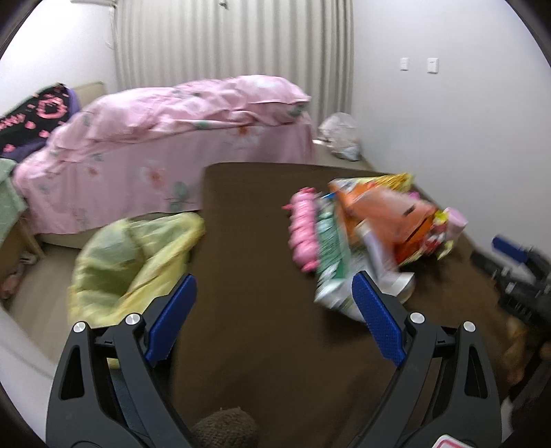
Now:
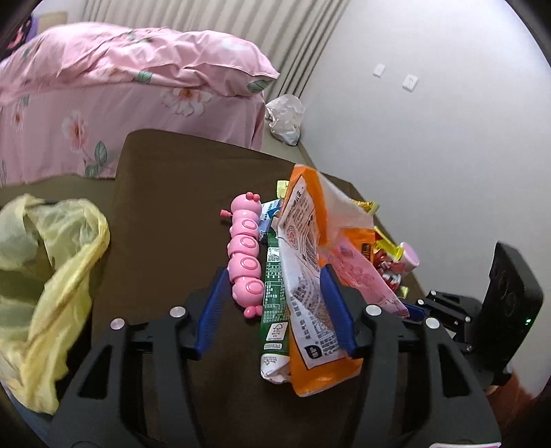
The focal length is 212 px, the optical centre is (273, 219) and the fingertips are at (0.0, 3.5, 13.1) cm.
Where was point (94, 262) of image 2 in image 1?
[193, 241]
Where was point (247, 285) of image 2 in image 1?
[306, 246]
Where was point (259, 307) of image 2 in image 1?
[316, 261]
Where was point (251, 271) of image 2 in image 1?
[309, 237]
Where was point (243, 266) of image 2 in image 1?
[303, 236]
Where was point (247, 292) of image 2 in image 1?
[306, 251]
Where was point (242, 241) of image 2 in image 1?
[301, 220]
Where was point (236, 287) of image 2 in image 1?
[298, 250]
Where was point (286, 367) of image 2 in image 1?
[341, 289]
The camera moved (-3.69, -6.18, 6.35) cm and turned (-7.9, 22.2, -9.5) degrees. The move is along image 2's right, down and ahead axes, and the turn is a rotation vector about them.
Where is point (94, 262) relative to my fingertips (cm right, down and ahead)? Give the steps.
Same point in image 1: (193, 241)
Lens distortion: too large to triangulate
Estimated depth: about 12.4 cm
Right of the camera: about -14.6 cm
Down from the camera: about 3.5 cm
Offset = (right, down, depth) - fingertips = (-14.6, 3.5, 12.4) - (0.0, 3.5, 13.1) = (-14.6, 0.0, -0.7) cm
Is that point where the fingertips would close? no
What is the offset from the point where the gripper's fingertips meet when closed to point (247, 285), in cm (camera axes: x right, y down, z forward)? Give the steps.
Same point in image 1: (306, 246)
Lens distortion: small
With the camera's turn undone = (306, 246) rotated by (7.9, -22.2, 9.5) degrees = (220, 215)
Shift in y = 215 - 285 = -70 px
Pixels from centre = 215 - 219 = -4 px
Depth = (focal length * move down - pixels from centre * move ahead) / shift = (212 * (-6.18) - (-4) * 6.35) / (-70) = (-1310.16 - (-25.4)) / (-70) = -1284.76 / (-70) = 18.4 cm
Right of the camera: about -2.3 cm
Down from the camera: about 5.9 cm
Offset = (right, down, depth) - fingertips = (-2.3, 5.9, 18.4) - (0.0, 3.5, 13.1) = (-2.3, 2.4, 5.3) cm
Is that point where the fingertips would close? no
